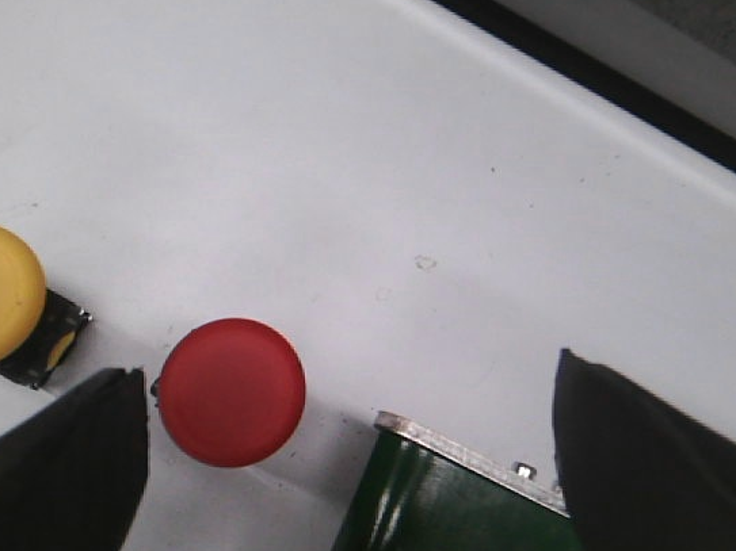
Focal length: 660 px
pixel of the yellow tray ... Not visible
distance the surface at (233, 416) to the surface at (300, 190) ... 4.8 in
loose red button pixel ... (232, 391)
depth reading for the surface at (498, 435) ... 10.5 in
